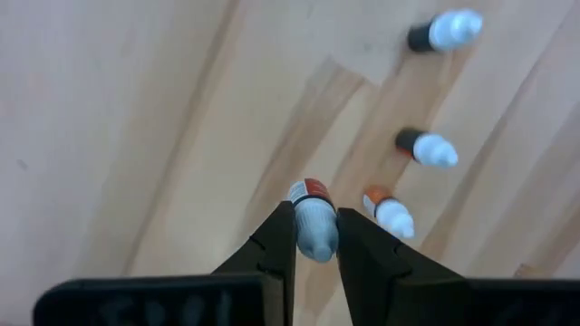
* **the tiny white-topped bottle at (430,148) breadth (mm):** 18
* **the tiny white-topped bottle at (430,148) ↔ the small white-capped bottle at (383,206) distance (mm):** 42
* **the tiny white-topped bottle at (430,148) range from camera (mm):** 157
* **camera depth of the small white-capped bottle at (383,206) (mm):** 174
